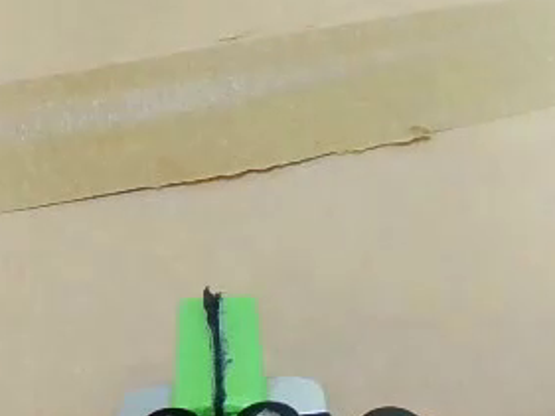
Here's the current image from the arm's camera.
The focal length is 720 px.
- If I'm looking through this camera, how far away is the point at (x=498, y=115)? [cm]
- About 21.1 cm
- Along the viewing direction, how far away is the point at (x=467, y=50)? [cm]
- About 22.4 cm
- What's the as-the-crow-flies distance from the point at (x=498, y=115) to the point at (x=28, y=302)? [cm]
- About 14.5 cm
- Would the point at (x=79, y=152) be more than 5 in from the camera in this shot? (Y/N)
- Y
